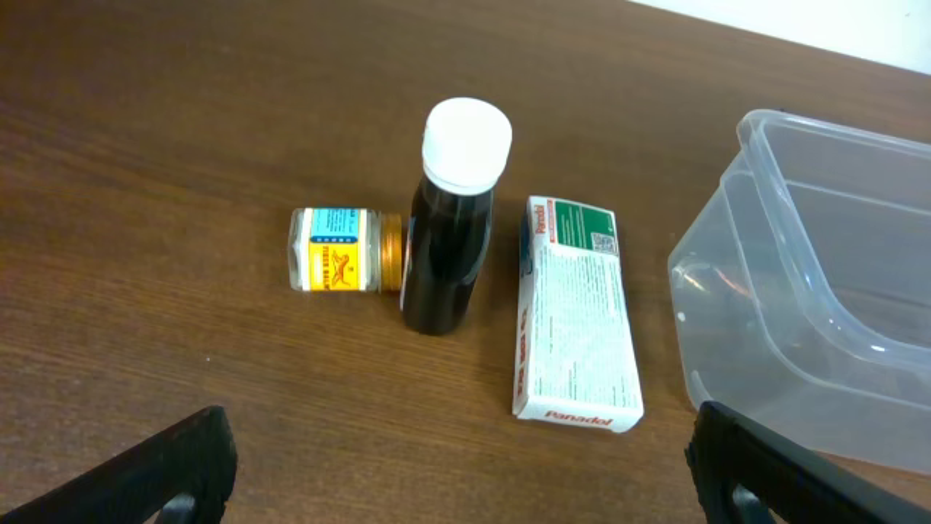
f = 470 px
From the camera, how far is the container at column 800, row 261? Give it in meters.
0.174

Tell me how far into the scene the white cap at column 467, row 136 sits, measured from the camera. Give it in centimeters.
16.0

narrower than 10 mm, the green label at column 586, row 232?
No.

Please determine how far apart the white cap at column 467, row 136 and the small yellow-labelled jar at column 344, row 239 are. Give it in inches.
3.2

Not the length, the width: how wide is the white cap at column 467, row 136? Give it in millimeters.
29

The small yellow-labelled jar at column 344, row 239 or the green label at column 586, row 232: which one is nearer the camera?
small yellow-labelled jar

